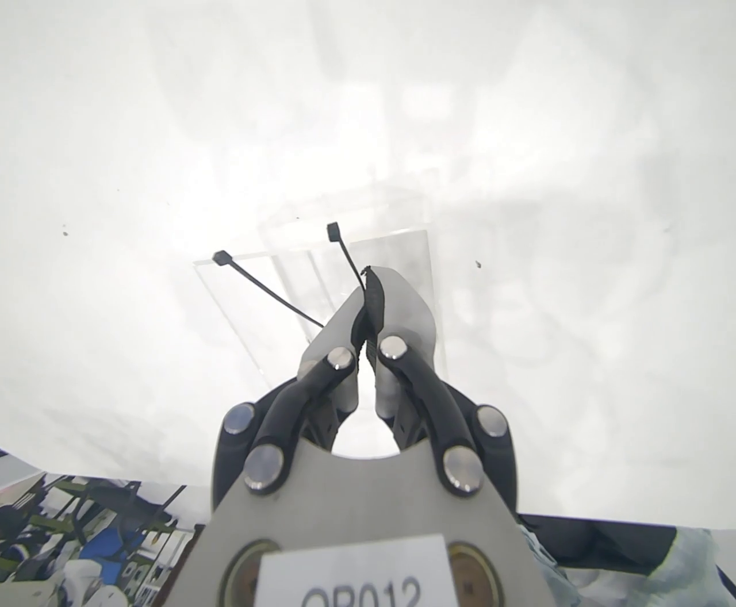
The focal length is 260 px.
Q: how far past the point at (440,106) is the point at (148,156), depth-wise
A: In this image, the point at (148,156) is behind the point at (440,106) by roughly 2.5 centimetres.
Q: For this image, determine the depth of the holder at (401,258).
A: The holder at (401,258) has a depth from the camera of 12.7 centimetres.
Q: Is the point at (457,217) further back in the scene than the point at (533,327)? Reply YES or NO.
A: NO
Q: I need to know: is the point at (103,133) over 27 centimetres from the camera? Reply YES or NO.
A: NO
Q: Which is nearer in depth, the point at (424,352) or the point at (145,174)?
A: Between the point at (424,352) and the point at (145,174), the one that comes first in depth is the point at (424,352).
